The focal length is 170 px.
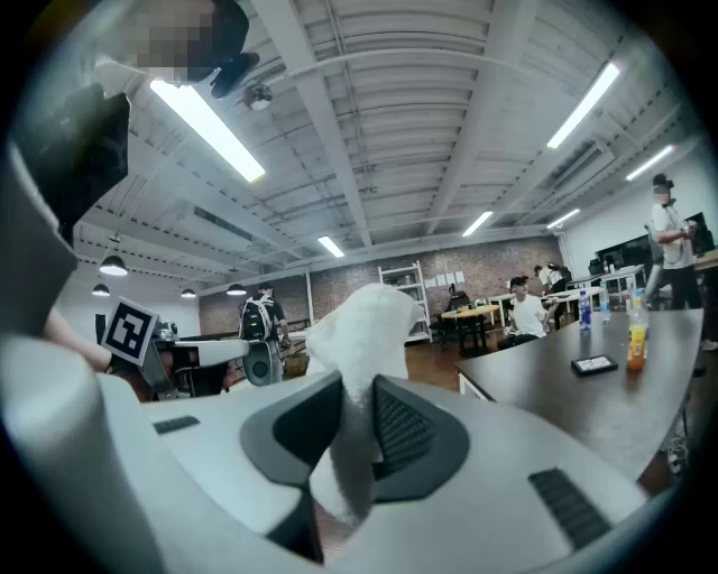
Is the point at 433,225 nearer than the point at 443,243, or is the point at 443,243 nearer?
the point at 433,225

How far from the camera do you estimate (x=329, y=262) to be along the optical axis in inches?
193.74

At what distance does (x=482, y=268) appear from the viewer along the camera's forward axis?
169.10 inches

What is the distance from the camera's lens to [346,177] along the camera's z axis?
1.88 m

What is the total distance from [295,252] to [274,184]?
2171 millimetres

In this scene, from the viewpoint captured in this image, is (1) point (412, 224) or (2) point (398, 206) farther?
(1) point (412, 224)

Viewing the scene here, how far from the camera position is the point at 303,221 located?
332.8 centimetres

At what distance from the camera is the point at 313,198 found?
8.727 feet

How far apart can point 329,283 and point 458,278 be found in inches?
145.90

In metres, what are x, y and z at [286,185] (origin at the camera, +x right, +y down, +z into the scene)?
(-1.067, -1.489, 2.195)

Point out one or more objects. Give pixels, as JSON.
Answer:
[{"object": "cloth", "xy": [365, 318]}]

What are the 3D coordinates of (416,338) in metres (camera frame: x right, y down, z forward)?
(1.411, 1.273, 3.884)

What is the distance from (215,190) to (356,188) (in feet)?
6.77

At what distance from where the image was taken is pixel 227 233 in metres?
2.56

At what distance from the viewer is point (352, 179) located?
6.384 feet

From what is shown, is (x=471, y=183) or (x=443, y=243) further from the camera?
(x=443, y=243)

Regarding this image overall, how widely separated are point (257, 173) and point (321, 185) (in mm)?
1248

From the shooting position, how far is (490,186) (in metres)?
2.64
